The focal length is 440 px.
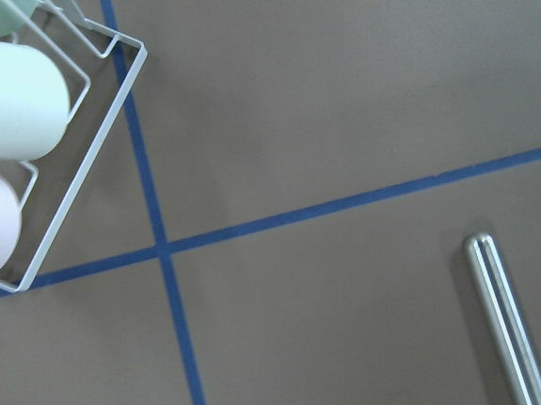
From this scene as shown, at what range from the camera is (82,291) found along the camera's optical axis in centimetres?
34.1

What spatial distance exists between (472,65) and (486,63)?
1.3 cm

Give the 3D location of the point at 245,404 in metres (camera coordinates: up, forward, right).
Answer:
(-0.153, 0.333, -0.019)

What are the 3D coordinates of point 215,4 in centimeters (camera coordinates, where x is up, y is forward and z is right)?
(17.6, 38.4, -4.8)

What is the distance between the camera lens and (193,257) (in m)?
0.349

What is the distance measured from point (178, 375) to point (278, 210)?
149 millimetres

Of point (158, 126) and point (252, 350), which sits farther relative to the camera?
point (158, 126)

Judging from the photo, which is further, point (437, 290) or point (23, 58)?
point (437, 290)

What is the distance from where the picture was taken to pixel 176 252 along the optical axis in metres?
0.349

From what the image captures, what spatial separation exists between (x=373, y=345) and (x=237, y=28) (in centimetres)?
28.8

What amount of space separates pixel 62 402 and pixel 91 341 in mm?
48

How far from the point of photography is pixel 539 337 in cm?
35.0

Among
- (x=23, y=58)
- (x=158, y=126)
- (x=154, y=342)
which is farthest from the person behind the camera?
(x=158, y=126)

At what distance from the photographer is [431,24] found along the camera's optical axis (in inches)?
15.33

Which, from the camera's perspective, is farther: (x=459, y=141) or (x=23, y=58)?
(x=459, y=141)

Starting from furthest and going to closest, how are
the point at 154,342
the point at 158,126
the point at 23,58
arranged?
the point at 158,126 > the point at 154,342 > the point at 23,58

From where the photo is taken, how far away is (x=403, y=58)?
1.259 feet

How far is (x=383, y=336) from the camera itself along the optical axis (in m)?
0.344

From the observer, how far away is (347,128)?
371 mm

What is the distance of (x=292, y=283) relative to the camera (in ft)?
1.144

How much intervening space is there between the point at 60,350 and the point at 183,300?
3.94 inches

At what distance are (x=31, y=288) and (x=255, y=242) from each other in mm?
179

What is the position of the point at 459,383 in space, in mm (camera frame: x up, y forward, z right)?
(-140, 341, 146)
